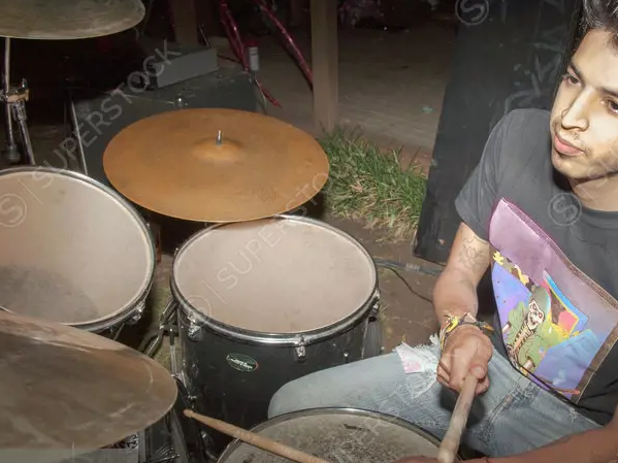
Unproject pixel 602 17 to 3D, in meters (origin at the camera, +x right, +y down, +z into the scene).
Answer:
(0.69, -0.51, 1.50)

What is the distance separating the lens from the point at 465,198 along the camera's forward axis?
2057mm

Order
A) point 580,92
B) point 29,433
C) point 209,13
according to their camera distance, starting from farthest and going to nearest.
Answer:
point 209,13 → point 580,92 → point 29,433

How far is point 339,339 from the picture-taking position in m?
2.21

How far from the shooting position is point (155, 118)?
3059 mm

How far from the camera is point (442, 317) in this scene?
6.52 feet

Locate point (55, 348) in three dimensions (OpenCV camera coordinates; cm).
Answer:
(-51, 24, 134)

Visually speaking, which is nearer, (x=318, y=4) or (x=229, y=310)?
(x=229, y=310)

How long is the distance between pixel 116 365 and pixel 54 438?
0.27m

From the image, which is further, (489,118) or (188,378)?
(489,118)

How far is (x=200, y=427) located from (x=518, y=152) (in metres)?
1.42

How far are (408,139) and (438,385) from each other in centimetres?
315

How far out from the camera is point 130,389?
130cm

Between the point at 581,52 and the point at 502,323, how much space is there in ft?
2.86

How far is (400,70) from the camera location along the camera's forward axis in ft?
22.2

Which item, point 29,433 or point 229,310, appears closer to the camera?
point 29,433

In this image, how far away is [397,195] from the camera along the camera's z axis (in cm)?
432

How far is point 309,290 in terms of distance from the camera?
2.72 meters

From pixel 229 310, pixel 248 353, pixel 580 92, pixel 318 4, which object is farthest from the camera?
pixel 318 4

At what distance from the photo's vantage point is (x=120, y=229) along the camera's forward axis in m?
2.62

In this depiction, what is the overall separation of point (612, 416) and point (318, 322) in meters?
1.22

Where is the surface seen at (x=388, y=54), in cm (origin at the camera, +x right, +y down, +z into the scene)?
(90, -199, 731)

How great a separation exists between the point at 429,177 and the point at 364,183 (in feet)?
2.47
